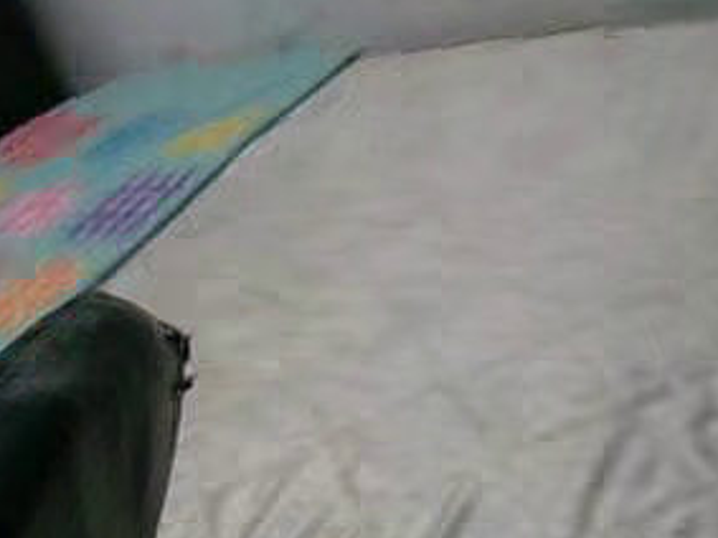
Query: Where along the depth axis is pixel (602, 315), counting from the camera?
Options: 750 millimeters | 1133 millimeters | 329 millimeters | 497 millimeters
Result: 750 millimeters
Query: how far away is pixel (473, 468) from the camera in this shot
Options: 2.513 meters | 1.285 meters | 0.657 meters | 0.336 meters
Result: 0.657 meters
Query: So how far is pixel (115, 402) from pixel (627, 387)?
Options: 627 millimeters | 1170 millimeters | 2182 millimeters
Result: 627 millimeters
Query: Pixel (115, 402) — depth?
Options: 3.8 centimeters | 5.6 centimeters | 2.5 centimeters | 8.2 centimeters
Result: 8.2 centimeters
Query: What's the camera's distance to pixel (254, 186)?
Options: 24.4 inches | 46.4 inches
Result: 46.4 inches
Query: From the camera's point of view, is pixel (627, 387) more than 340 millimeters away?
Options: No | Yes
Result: Yes
